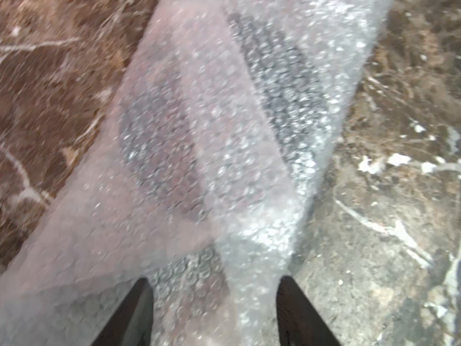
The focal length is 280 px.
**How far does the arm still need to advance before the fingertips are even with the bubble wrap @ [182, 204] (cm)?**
Roughly 10.3 centimeters ahead of the tips.

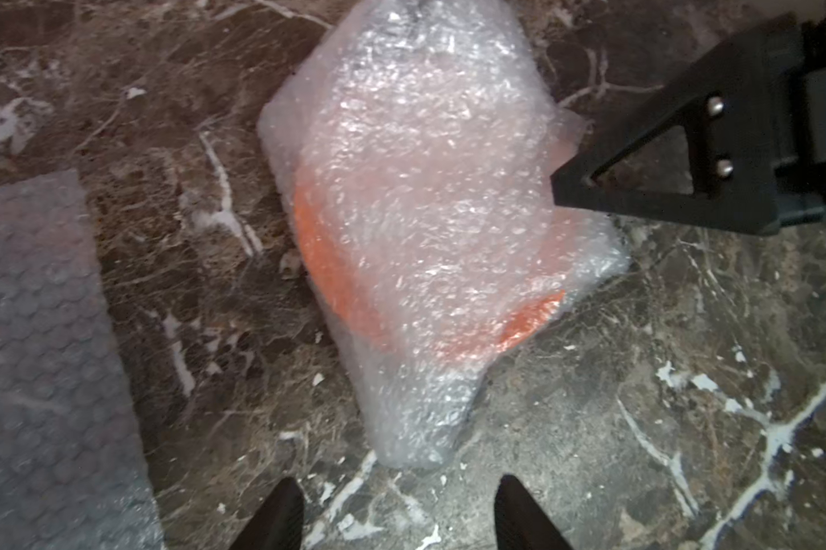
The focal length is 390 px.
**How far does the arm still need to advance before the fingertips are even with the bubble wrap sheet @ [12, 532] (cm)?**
Roughly 4.4 centimeters ahead of the tips.

